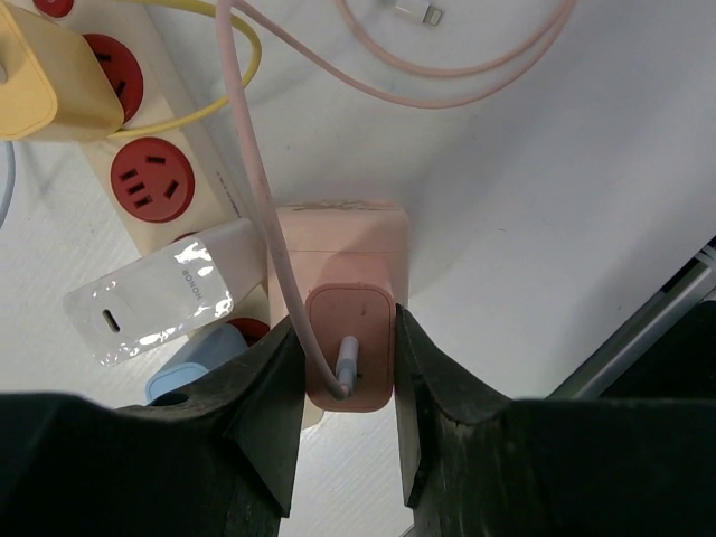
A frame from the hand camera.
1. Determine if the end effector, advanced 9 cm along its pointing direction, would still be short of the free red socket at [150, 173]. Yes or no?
no
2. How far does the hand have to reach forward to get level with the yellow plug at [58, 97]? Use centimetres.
About 5.2 cm, forward only.
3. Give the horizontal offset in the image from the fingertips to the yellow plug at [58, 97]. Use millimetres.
My estimate is 96 mm to the left.
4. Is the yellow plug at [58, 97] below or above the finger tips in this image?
In the image, the yellow plug at [58, 97] is above the finger tips.
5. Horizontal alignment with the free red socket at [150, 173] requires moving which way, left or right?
Left, I think.
